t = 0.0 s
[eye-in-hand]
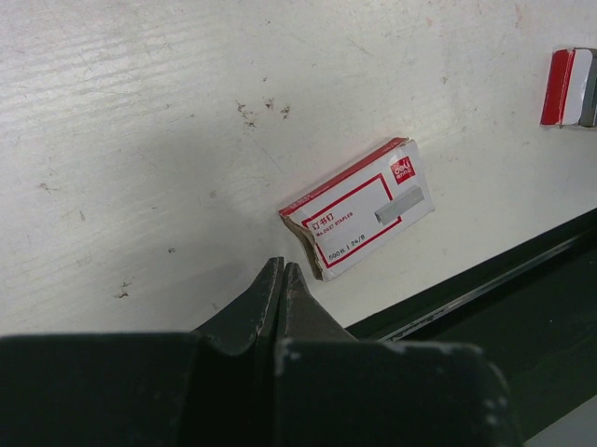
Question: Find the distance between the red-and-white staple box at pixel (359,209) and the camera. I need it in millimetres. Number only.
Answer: 164

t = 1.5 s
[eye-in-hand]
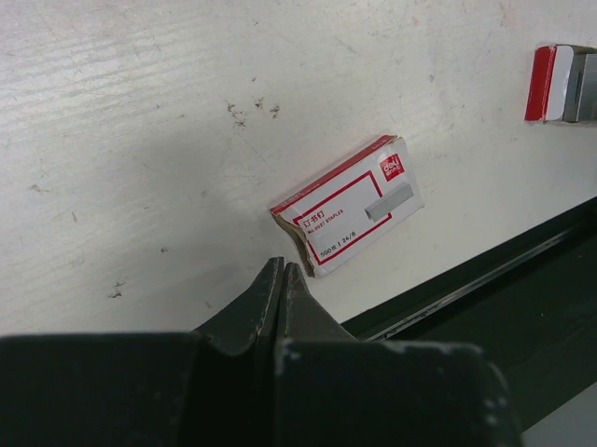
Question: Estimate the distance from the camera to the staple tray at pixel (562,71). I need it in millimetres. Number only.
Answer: 191

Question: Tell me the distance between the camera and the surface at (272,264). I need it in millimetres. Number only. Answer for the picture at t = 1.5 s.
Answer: 137

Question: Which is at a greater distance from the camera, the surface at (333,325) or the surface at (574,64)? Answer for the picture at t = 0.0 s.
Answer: surface at (574,64)

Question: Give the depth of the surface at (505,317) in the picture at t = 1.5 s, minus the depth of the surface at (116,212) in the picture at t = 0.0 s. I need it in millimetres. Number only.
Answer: 100

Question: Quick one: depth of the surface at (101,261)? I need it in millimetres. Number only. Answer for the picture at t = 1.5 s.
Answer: 146

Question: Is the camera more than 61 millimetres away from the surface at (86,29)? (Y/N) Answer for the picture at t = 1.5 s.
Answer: Y

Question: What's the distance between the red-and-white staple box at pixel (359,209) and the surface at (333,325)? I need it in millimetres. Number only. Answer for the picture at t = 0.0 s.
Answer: 88

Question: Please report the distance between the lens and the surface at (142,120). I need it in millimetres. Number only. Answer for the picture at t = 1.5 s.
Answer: 139

